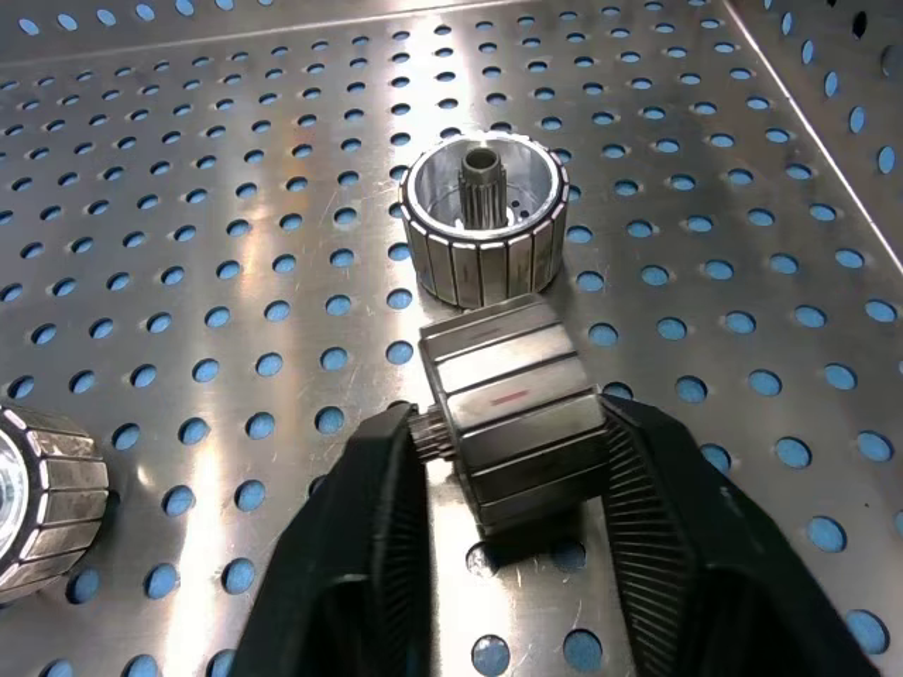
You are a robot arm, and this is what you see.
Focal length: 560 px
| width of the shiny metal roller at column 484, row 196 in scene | 3.3 cm |
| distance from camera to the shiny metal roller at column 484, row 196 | 11.3 cm |
